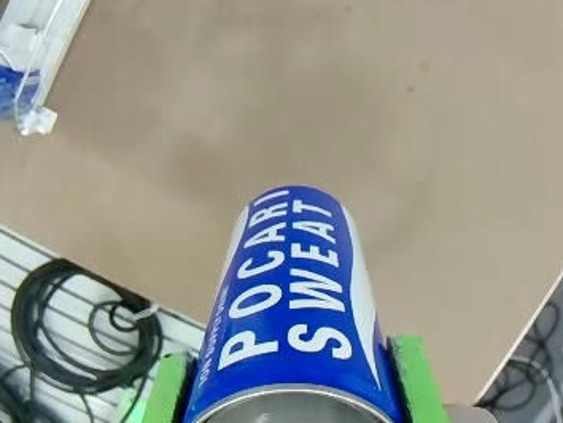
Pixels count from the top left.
Find the distance between the surface at (x=153, y=199) and the camera.
Answer: In this image, the depth of the surface at (x=153, y=199) is roughly 47.1 centimeters.
Give the 3D distance separating the surface at (x=401, y=99) and the surface at (x=201, y=116).
Answer: Measured point to point, the surface at (x=401, y=99) and the surface at (x=201, y=116) are 16.3 centimeters apart.
What is the Euclidean distance between the surface at (x=94, y=314) and the surface at (x=153, y=199)?
Answer: The distance of the surface at (x=94, y=314) from the surface at (x=153, y=199) is about 23.8 centimeters.
what is distance of the surface at (x=528, y=128) to the camera
Answer: Measured from the camera, the surface at (x=528, y=128) is 47.1 centimeters away.
